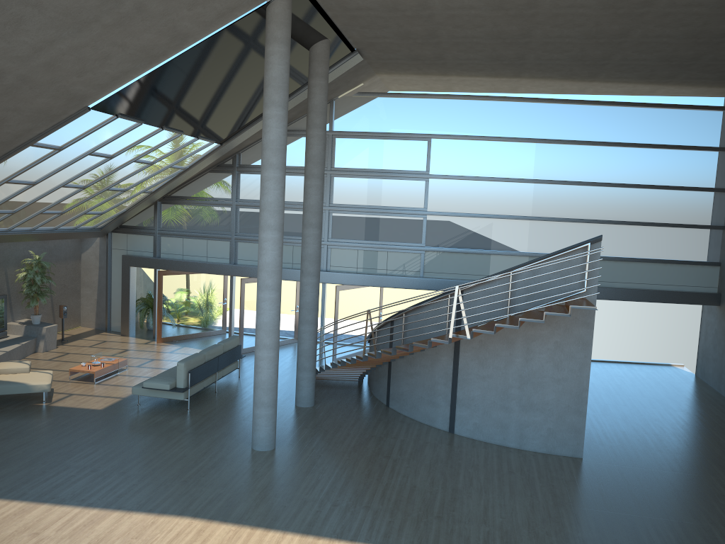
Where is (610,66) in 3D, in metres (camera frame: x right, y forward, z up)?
(5.23, 13.23, 4.33)

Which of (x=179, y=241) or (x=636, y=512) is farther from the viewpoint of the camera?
(x=179, y=241)

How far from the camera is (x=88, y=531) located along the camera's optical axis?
724cm

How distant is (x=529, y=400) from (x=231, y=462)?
4876 mm

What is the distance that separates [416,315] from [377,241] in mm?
4390

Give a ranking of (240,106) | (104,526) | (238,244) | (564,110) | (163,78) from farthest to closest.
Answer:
(238,244), (564,110), (240,106), (163,78), (104,526)

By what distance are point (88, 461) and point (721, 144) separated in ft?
49.5

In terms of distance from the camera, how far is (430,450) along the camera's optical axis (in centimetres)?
1023

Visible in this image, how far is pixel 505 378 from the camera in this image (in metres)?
10.5

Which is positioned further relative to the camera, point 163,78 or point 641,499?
point 163,78

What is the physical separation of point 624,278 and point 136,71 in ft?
39.1

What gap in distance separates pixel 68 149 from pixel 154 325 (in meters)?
7.36

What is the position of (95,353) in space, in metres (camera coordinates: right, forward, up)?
(-6.62, 15.56, -2.01)

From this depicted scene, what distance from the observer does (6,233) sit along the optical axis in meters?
13.8

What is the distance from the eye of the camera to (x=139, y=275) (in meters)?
19.7

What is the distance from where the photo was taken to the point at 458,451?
10263mm

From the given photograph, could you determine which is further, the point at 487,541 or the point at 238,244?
the point at 238,244

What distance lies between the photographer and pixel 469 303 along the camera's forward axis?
1077cm

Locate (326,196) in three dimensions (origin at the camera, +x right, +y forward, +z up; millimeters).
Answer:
(-897, 15752, 1892)

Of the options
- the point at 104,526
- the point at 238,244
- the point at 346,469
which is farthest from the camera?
the point at 238,244

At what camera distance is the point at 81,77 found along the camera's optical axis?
8.95 meters

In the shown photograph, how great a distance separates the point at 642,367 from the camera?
17.0m

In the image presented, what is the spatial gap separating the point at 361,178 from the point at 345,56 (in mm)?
3460
